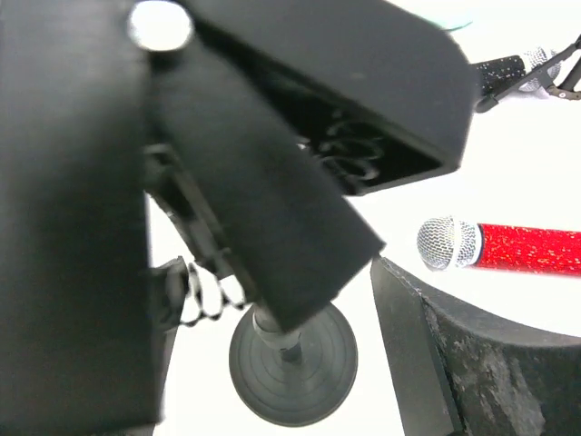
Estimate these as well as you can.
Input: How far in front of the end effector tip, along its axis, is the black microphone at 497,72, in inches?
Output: Something like 11.7 in.
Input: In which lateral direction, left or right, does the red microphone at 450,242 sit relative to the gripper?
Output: Hmm, right.
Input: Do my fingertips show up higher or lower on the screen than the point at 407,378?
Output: The fingertips are higher in the photo.
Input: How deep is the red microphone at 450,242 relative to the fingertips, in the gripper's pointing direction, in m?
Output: Roughly 0.093 m ahead of the tips.
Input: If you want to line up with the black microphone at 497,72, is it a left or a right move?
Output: Right, that's it.
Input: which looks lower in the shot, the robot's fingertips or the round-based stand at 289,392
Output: The round-based stand at 289,392 is lower in the shot.
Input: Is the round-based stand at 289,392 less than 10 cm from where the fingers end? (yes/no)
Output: no
